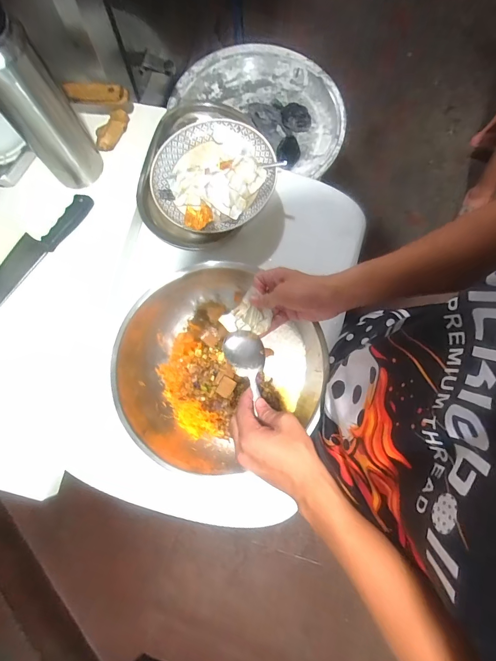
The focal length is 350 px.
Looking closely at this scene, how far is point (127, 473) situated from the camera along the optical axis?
0.580m

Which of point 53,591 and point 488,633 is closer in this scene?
point 488,633

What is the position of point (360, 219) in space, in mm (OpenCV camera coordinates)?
(207, -205, 646)

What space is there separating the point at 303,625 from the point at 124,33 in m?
1.763

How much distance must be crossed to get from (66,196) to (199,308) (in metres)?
0.304

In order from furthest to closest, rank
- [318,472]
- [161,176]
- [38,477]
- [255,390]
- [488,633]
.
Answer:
[161,176] > [38,477] > [255,390] > [318,472] > [488,633]

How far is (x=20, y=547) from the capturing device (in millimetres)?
1106

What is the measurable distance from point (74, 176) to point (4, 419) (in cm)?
41.2

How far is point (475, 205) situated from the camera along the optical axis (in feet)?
4.479

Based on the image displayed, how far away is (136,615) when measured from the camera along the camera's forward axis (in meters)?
1.128

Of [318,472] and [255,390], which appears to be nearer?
[318,472]

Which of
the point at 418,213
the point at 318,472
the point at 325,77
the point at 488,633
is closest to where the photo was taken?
the point at 488,633

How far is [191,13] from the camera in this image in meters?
1.267

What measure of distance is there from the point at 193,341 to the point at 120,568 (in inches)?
40.31

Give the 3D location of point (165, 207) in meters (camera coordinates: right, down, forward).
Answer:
(-0.147, -0.218, 0.622)

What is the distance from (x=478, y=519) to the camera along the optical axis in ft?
0.695

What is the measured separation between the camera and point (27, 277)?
1.911 feet

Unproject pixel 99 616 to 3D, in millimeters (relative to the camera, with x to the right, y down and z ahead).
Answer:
(-470, 903, 1109)

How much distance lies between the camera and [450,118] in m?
1.559

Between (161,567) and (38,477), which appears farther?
(161,567)

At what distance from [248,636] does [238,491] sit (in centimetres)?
87.5

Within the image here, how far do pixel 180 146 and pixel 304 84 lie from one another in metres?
0.445

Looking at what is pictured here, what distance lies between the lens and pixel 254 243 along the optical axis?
25.65 inches
